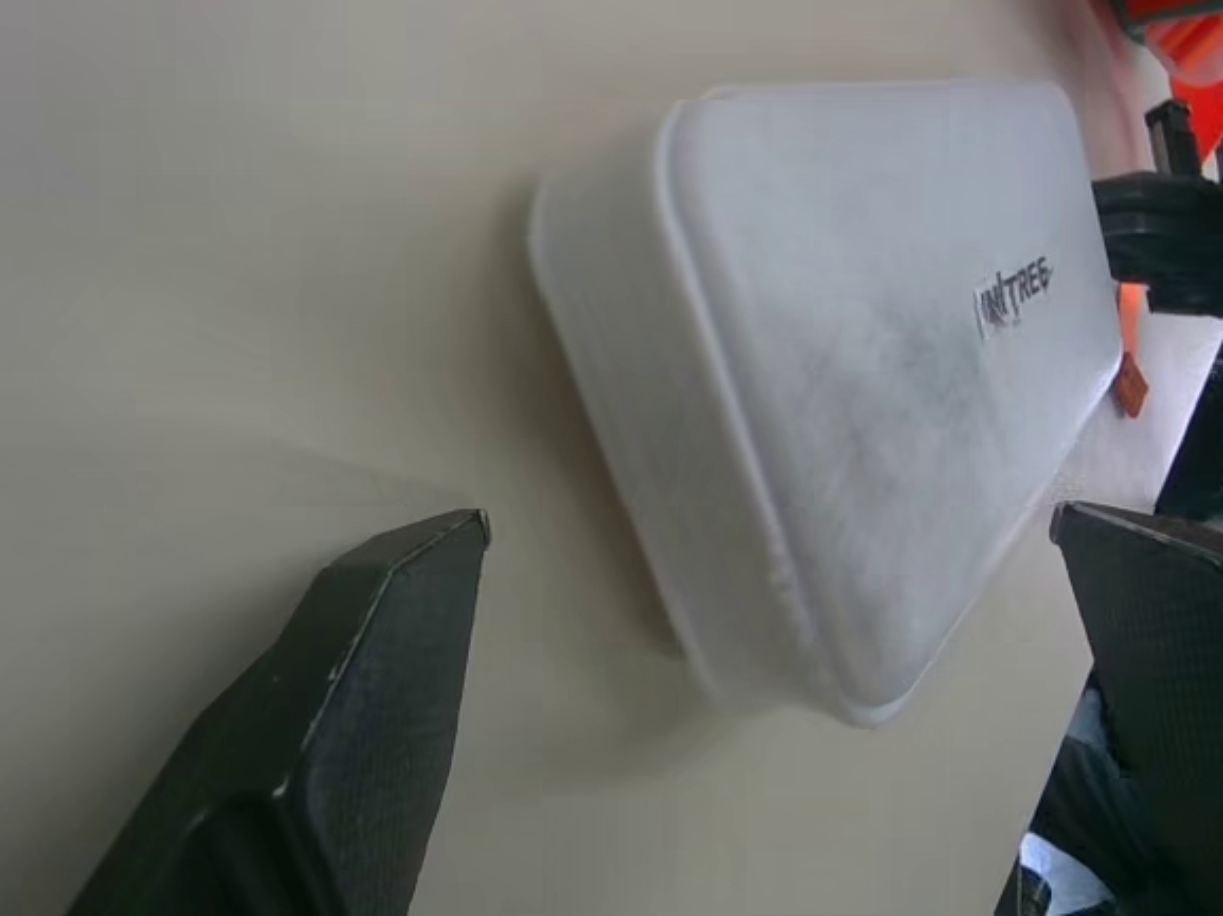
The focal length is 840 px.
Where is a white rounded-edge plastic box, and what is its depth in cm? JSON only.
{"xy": [831, 308], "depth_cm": 10.2}
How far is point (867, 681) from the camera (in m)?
0.10
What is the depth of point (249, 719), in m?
0.06
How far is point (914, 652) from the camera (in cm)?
10.5
